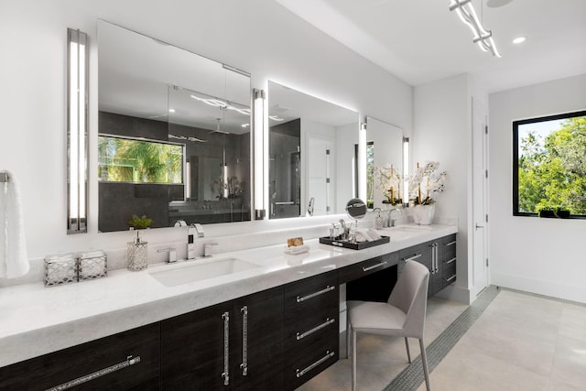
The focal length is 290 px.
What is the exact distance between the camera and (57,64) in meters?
1.39

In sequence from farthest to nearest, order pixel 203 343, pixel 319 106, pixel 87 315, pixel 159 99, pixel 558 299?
pixel 558 299 → pixel 319 106 → pixel 159 99 → pixel 203 343 → pixel 87 315

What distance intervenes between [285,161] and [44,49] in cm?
155

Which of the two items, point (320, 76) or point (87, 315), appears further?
point (320, 76)

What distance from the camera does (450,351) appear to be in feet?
8.18

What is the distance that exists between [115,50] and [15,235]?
1027mm

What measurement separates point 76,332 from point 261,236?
1.32 meters

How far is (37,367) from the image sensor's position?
0.88 meters

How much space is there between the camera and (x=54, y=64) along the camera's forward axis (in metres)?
1.38

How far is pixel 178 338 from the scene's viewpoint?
45.8 inches

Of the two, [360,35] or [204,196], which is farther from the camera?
[360,35]

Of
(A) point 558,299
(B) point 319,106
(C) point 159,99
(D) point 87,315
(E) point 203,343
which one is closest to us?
(D) point 87,315

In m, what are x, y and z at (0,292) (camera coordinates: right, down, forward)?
(-1.17, 0.39, 1.17)

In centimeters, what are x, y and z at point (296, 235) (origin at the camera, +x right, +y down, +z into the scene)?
(3, 33, 243)

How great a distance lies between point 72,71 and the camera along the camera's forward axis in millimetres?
1410

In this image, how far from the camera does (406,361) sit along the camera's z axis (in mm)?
2324

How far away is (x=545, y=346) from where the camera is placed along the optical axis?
2.56 meters

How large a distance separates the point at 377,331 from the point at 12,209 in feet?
6.35

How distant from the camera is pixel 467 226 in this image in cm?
361

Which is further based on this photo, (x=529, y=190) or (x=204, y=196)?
(x=529, y=190)

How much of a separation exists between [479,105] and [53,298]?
469cm

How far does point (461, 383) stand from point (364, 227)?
1572 millimetres

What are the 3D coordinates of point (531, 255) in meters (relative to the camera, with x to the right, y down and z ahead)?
(3.30, 0.84, 4.07)
